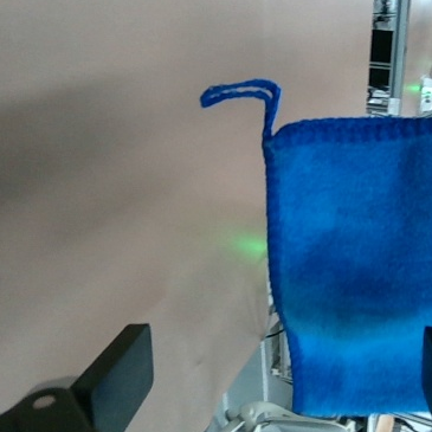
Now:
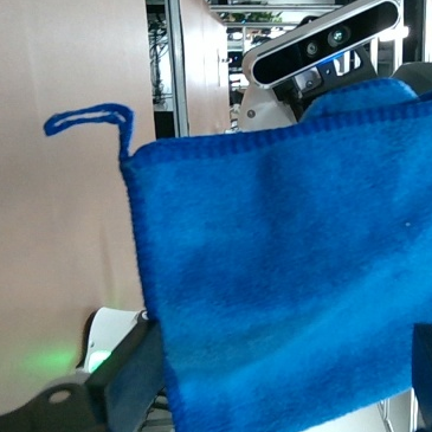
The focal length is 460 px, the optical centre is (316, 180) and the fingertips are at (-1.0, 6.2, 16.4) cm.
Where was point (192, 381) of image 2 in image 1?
[311, 341]
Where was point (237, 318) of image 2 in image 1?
[353, 308]
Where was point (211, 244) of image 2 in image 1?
[340, 230]
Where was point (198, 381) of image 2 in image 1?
[317, 342]
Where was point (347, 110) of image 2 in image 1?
out of view
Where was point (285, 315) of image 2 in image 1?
[403, 315]
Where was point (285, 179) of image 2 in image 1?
[428, 176]
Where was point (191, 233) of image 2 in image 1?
[321, 217]
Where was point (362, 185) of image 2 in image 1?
out of view
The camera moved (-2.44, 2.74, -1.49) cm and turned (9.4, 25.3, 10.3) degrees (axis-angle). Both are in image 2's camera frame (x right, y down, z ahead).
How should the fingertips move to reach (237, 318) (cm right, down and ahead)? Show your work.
Same point in image 1: (353, 308)
Lens distortion: small
Without the rotation = (353, 308) rotated by (-9.4, -25.3, -10.3) degrees = (172, 414)
Parallax in y = 414 - 318 = 96 px
Pixels from centre = 414 - 180 = 234 px
Depth = (focal length * move down - pixels from centre * move ahead) / parallax = (460 * 2.74 - 234 * (-1.49)) / 96 = (1260.4 - (-348.66)) / 96 = 1609.06 / 96 = 16.8 cm
Right of the camera = (x - centre x) * depth / focal length = (237 - 316) * 16.8 / 460 = -2.9 cm
Down from the camera = (y - centre y) * depth / focal length = (318 - 180) * 16.8 / 460 = 5.0 cm
From the fingertips = (right, down, depth) - fingertips = (-2.9, 5.0, 16.8) - (-1.0, 6.2, 16.4) = (-1.9, -1.2, 0.4) cm
Between the fingers? maybe
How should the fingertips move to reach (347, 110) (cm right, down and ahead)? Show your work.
Same point in image 1: out of view, so can't triangulate
Depth ≈ 17.7 cm
Right of the camera = (x - centre x) * depth / focal length = (347 - 316) * 17.7 / 460 = 1.2 cm
Down from the camera = (y - centre y) * depth / focal length = (110 - 180) * 17.7 / 460 = -2.7 cm
From the fingertips = (right, down, depth) - fingertips = (1.2, -2.7, 17.7) - (-1.0, 6.2, 16.4) = (2.2, -8.9, 1.3) cm
Between the fingers? no
